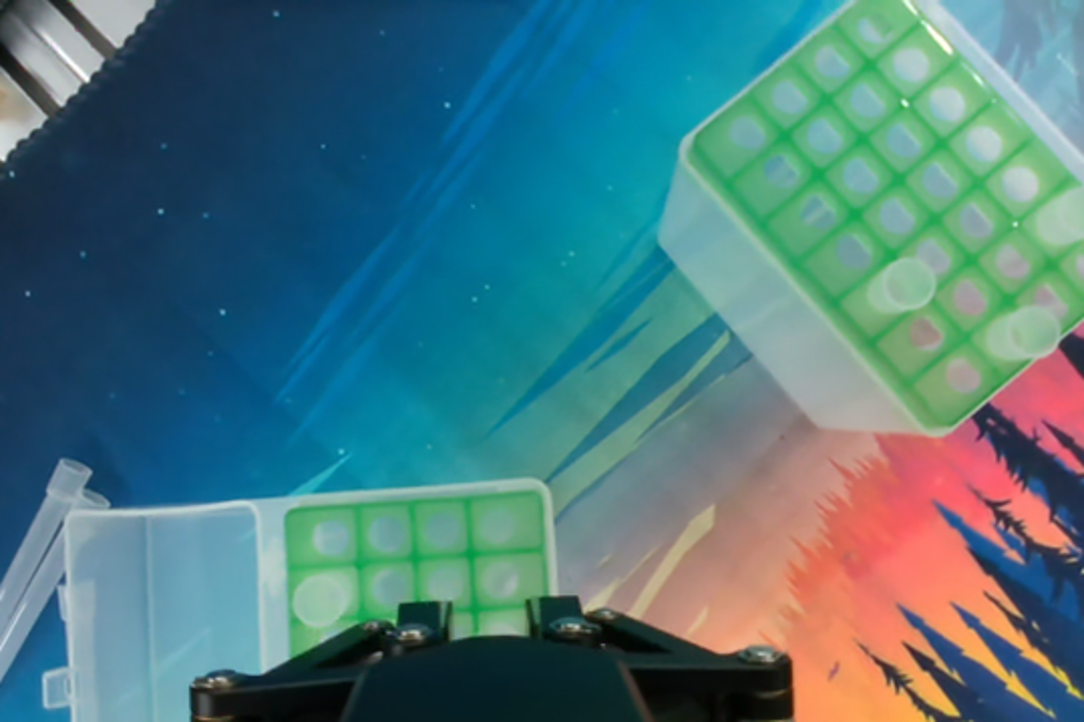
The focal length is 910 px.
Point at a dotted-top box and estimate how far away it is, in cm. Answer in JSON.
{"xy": [427, 550], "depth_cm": 28.7}
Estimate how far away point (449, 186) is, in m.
0.435
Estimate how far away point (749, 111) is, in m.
0.295
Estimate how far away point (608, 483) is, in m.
0.419
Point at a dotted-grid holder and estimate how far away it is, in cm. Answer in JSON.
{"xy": [875, 161], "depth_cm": 29.0}
